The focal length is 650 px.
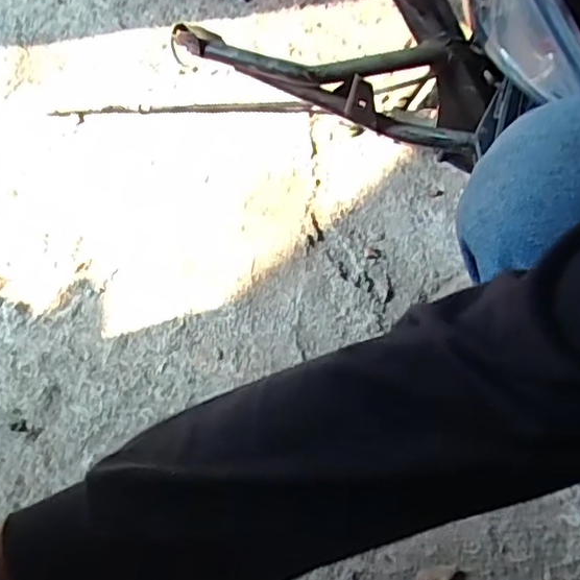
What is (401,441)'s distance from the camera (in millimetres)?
243

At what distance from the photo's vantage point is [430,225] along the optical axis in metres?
0.703

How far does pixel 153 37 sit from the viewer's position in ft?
2.903

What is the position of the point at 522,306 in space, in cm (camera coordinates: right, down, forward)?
(8.4, 0.6, 23.5)

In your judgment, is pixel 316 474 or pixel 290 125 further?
pixel 290 125

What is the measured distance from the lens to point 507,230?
31.1 centimetres

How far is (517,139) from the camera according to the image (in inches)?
12.55

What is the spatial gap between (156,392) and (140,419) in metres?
0.030

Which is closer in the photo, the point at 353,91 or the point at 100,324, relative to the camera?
the point at 353,91

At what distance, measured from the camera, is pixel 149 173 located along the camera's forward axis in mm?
780

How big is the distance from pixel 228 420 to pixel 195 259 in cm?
45.3

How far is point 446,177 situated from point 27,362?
1.614ft

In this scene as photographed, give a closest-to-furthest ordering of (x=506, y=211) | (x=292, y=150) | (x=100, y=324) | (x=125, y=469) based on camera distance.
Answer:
(x=125, y=469), (x=506, y=211), (x=100, y=324), (x=292, y=150)

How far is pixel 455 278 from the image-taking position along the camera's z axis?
66.8 cm

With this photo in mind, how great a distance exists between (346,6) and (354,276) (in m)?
0.446

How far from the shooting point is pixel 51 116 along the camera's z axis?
83.1 cm

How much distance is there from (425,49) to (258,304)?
28.6cm

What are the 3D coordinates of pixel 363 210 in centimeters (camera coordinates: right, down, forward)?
(8.2, -8.9, 72.3)

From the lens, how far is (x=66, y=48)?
0.891 metres

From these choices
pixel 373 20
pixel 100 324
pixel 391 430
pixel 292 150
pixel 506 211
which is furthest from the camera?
pixel 373 20

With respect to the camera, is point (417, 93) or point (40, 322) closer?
point (40, 322)

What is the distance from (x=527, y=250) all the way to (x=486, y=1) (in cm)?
35.2

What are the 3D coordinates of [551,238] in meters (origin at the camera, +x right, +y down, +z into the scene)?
(0.122, -0.024, 0.302)
